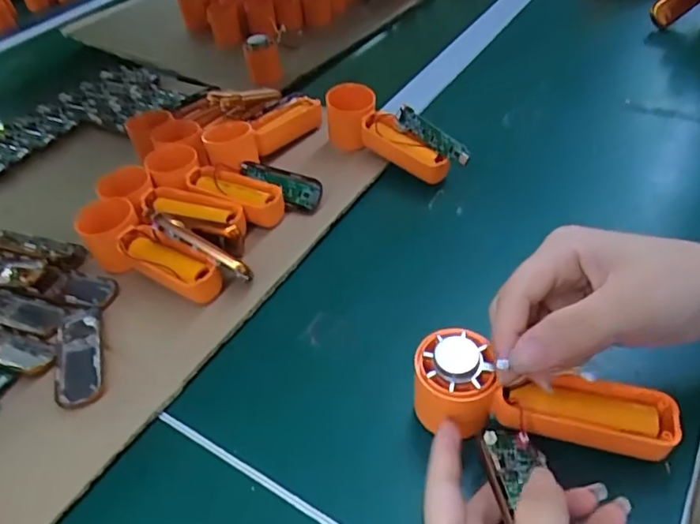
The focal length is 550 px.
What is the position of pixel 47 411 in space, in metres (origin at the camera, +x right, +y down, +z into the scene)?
(-0.186, 0.092, 0.338)

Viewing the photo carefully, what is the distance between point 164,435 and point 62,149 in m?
0.408

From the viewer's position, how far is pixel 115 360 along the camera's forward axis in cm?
37.0

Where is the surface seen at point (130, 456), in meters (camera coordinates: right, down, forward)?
(-0.126, 0.112, 0.317)

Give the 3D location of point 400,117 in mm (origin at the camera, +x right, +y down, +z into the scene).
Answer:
(44, -125, 472)

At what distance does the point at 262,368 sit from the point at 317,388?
0.124 feet

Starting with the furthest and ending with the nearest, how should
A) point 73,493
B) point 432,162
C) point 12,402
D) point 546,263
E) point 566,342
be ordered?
point 432,162 → point 12,402 → point 73,493 → point 546,263 → point 566,342

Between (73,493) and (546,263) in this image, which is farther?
(73,493)

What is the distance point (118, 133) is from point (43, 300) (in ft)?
0.812

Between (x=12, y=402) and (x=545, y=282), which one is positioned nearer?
(x=545, y=282)

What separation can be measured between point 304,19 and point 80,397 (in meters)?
0.629

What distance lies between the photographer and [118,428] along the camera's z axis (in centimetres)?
32.7

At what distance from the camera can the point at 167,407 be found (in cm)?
34.1

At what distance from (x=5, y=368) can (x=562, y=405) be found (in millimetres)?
344

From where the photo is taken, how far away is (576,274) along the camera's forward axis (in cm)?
25.7

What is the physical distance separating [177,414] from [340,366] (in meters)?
0.105

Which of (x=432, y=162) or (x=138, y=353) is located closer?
(x=138, y=353)

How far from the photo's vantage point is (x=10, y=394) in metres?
0.352

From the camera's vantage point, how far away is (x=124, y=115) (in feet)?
2.002

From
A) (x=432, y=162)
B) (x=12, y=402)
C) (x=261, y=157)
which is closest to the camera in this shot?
(x=12, y=402)

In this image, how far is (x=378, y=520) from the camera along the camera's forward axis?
285 millimetres

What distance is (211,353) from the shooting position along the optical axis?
1.194 ft

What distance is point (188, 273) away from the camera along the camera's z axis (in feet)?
1.249
